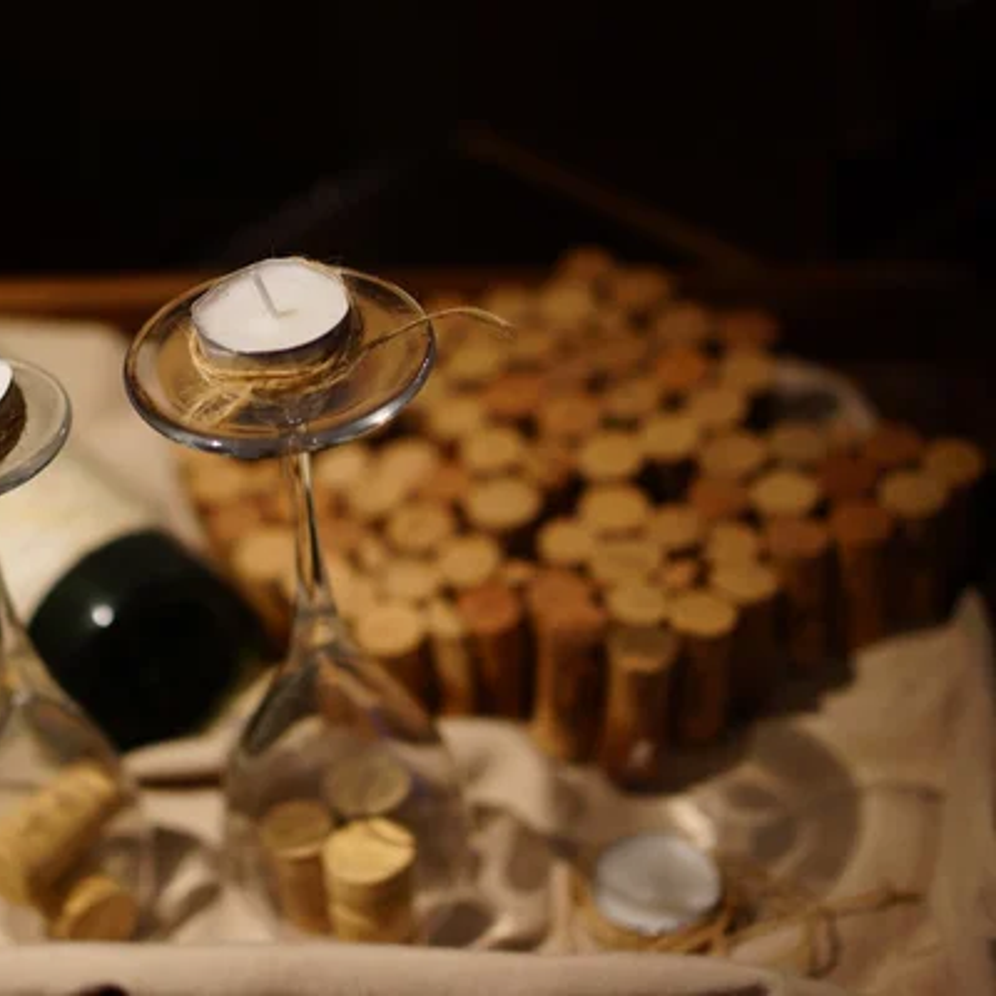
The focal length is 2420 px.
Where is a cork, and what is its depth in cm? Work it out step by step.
Pixel: (638, 703)
Edge pixels: (628, 785), (661, 611)
Size in pixels = sqrt((661 - 628)^2 + (785 - 611)^2) = 177 px
Actual size ≈ 5.3 cm
Distance from the camera = focal length * actual size / size in pixels = 2420 * 5.3 / 177 = 72.5 cm
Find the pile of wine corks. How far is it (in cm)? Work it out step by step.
Pixel: (611, 519)
Edge pixels: (200, 511), (969, 526)
Size in pixels = sqrt((969 - 200)^2 + (526 - 511)^2) = 769 px
Actual size ≈ 24.3 cm
Distance from the camera = focal length * actual size / size in pixels = 2420 * 24.3 / 769 = 76.5 cm
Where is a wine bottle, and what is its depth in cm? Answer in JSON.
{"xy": [41, 529], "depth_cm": 73.8}
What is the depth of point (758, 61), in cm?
94.8
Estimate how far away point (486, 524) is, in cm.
77.0
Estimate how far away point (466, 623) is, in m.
0.74
